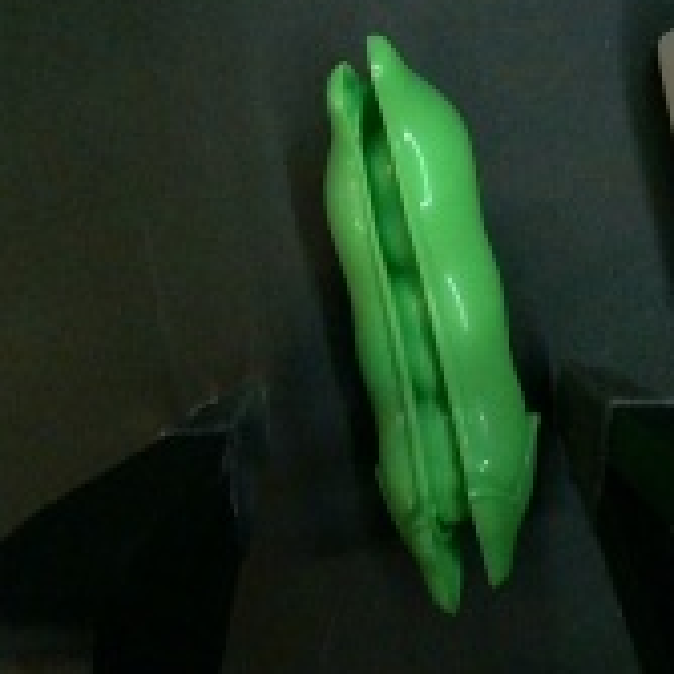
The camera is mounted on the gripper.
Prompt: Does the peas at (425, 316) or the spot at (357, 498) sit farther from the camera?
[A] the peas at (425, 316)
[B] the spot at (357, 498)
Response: [B] the spot at (357, 498)

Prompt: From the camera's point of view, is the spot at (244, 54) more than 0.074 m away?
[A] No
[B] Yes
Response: [B] Yes

